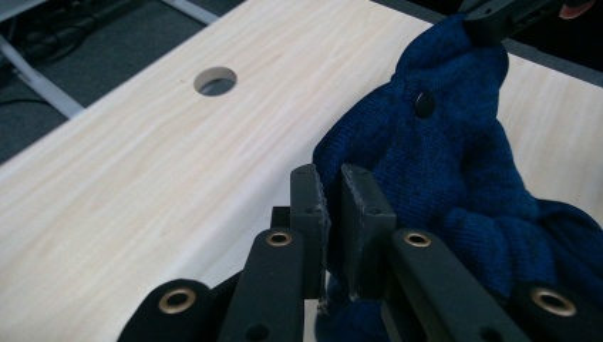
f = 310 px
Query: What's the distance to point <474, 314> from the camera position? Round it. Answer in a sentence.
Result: Point <474, 314> sits about 5 cm away.
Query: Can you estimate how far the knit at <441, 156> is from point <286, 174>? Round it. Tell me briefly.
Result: Somewhere around 18 cm.
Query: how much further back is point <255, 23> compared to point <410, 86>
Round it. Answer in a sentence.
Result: That's about 29 cm.
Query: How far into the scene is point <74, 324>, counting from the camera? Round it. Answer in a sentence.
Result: It's 23 cm away.
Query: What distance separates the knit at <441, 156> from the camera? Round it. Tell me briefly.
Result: 12 cm.
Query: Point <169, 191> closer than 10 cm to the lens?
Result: No.
